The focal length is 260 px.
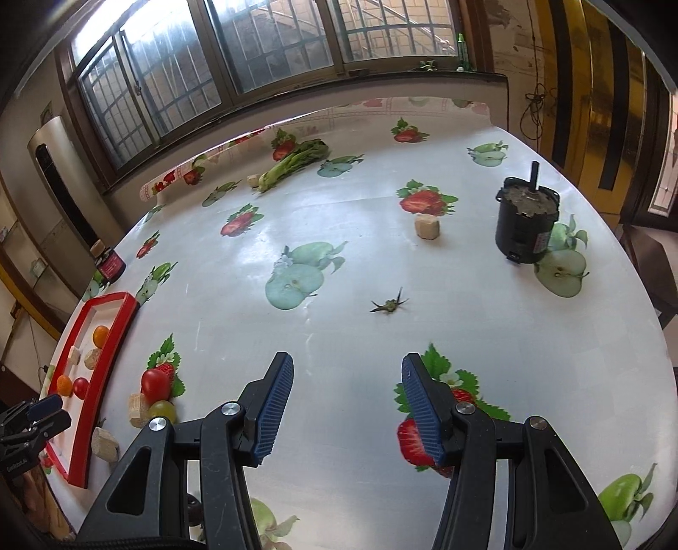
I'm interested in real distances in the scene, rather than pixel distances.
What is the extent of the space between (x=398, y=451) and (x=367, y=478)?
2.6 centimetres

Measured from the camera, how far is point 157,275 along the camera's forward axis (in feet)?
1.114

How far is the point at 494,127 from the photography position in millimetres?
403

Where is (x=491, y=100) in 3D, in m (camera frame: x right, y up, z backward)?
(0.689, 0.904, -0.834)

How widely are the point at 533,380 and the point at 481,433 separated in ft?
0.404

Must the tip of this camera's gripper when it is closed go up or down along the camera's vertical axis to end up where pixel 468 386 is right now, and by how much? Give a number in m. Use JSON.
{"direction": "down", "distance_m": 0.028}

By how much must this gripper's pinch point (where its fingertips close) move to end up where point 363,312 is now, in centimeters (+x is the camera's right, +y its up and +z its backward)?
(1.4, 1.9, -8.5)

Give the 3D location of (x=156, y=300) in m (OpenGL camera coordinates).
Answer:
(-0.266, -0.012, -0.297)

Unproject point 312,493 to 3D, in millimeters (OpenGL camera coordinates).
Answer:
(-21, -130, -130)

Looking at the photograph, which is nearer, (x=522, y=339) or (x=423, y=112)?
(x=522, y=339)

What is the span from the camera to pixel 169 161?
121.9cm

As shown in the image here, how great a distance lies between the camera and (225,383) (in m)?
0.196

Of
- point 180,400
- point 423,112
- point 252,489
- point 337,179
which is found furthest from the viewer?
point 423,112

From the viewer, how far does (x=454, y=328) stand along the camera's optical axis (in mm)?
186

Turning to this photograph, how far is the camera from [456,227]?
0.257 meters

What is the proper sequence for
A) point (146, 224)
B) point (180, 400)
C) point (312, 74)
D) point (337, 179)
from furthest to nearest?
1. point (312, 74)
2. point (146, 224)
3. point (337, 179)
4. point (180, 400)

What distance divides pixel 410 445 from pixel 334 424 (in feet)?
0.171

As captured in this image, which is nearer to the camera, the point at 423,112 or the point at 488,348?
the point at 488,348

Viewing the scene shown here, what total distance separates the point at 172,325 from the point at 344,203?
266 millimetres

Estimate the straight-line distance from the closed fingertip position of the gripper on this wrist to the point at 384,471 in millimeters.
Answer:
78

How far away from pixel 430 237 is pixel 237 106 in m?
1.414

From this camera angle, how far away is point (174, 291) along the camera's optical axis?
0.296 meters

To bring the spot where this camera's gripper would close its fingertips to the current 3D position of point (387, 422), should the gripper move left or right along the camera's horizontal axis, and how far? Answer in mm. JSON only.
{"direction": "right", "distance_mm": 26}

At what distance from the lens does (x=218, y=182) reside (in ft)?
1.740

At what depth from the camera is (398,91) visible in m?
0.905

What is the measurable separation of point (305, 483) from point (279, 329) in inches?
5.12
